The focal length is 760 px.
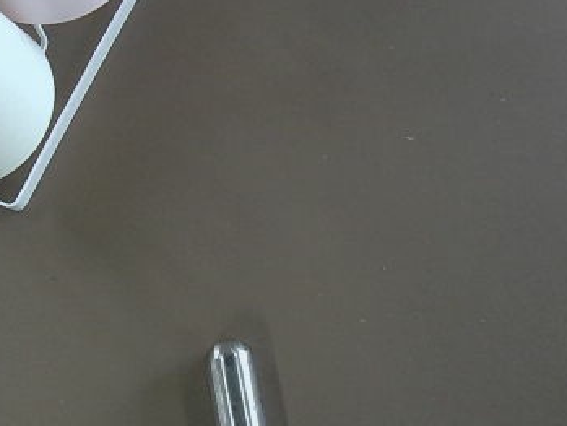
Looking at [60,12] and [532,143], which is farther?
[532,143]

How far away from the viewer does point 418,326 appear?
382mm

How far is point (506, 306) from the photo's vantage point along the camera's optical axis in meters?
0.386

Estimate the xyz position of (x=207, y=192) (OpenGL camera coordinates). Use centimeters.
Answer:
(-3.9, 1.0, -38.4)

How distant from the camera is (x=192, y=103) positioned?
39.0 cm

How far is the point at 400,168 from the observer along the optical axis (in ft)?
1.285

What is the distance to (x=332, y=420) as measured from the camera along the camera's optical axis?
374 millimetres

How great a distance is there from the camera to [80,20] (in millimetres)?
392

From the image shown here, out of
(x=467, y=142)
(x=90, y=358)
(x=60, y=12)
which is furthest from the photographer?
(x=467, y=142)

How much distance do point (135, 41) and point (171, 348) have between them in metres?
0.161

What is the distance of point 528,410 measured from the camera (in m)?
0.380

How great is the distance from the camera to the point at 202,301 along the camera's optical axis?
37.8 cm

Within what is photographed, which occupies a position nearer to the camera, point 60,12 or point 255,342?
point 60,12

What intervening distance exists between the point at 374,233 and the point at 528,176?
0.273ft

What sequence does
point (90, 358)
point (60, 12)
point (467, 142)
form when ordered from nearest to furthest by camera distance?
point (60, 12), point (90, 358), point (467, 142)

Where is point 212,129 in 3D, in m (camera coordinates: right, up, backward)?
(-0.037, 0.043, -0.389)

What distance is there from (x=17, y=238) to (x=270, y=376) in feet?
0.479

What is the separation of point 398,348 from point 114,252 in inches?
5.89

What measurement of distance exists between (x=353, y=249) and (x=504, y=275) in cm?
7.6

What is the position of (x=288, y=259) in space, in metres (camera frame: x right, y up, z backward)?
(0.002, -0.023, -0.383)

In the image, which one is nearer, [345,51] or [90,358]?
[90,358]

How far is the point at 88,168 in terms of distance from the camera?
0.382m

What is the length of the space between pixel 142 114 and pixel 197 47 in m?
0.046
